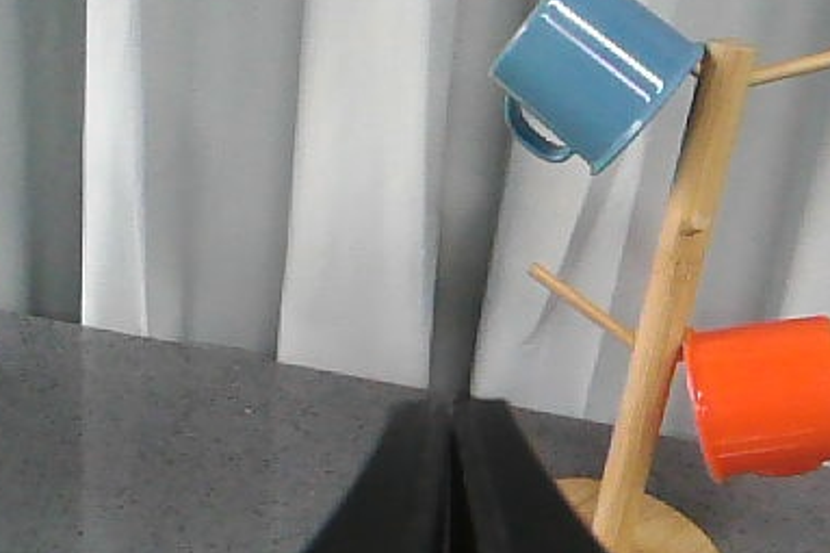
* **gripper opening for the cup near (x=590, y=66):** 7 centimeters
